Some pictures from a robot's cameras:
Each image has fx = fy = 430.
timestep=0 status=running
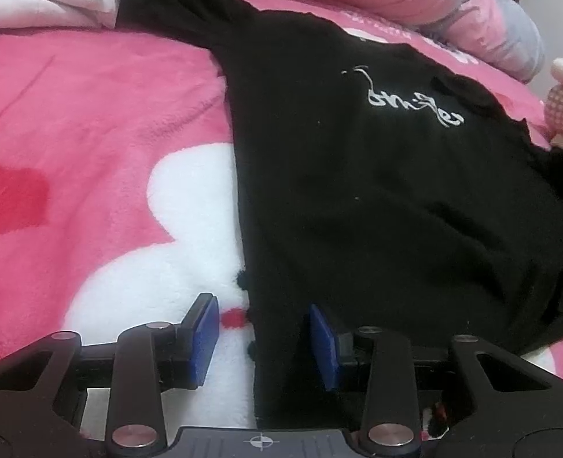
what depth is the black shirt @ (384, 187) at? 24.1 centimetres
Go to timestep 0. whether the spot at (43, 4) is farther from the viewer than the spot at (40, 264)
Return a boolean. True
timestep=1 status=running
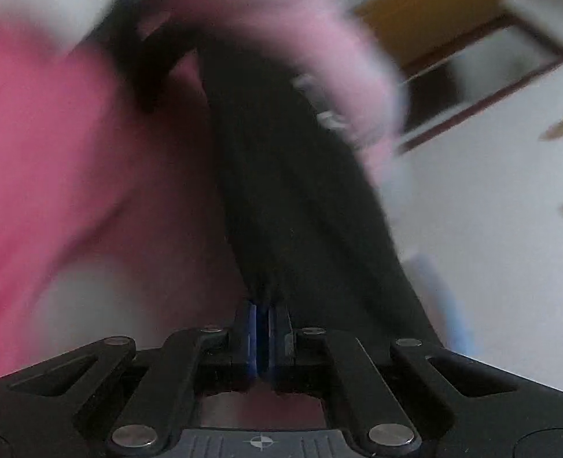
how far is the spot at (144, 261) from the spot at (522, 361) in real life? 160.3 centimetres
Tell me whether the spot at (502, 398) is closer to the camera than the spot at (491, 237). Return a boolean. True
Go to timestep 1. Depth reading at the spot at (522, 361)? 142.9 centimetres
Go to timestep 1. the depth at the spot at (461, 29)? 255.7 centimetres
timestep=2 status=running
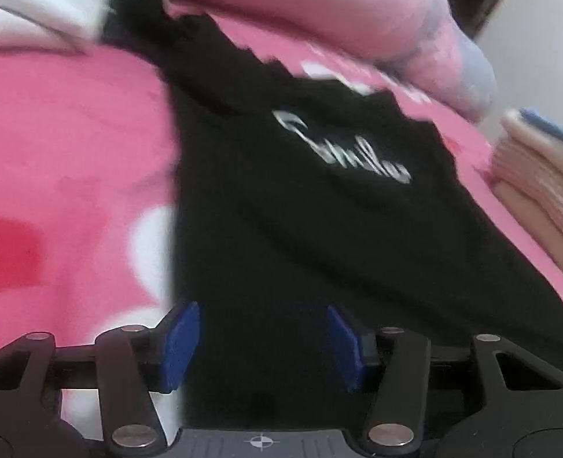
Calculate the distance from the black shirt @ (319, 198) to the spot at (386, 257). 6.8 centimetres
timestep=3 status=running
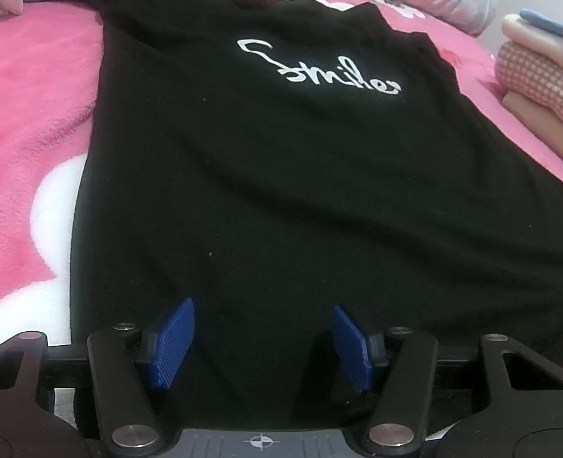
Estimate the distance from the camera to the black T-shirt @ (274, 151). 24.0 centimetres
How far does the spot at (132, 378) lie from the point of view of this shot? 7.8 centimetres
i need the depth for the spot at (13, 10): 27.1 centimetres
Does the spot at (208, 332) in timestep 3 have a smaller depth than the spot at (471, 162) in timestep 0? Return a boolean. True
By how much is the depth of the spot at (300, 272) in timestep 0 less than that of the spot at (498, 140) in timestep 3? 23.6 centimetres
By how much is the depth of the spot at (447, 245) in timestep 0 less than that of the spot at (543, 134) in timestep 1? 165.6 centimetres
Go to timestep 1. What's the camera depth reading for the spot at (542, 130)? 188.3 centimetres
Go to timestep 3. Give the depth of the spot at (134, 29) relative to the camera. 29.8 centimetres
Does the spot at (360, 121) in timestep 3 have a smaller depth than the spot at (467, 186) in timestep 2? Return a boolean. True
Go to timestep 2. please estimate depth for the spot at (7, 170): 19.6 centimetres
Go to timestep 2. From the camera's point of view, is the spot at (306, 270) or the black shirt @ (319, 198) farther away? The black shirt @ (319, 198)
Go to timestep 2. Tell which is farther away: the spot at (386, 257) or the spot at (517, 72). The spot at (517, 72)
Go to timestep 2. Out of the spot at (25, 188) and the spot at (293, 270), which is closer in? The spot at (25, 188)
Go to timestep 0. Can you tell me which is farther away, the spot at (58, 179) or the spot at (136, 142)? The spot at (136, 142)
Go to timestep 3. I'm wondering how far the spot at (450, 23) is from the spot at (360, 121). 89.7 centimetres
